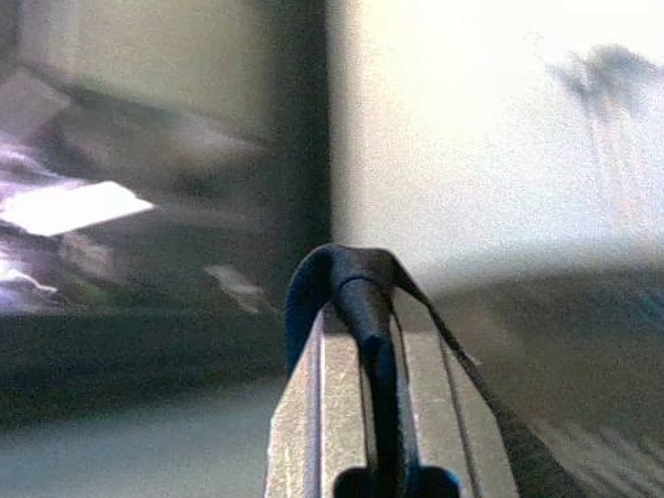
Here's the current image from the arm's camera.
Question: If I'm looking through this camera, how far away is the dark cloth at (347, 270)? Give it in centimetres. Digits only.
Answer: 9.9

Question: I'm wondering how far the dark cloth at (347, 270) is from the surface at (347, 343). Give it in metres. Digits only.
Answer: 0.019

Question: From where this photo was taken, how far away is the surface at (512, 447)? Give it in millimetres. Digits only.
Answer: 71

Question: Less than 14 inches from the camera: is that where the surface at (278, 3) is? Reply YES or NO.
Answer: NO.

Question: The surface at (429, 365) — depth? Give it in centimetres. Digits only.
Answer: 7.9

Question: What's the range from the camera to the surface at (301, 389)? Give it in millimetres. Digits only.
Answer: 77

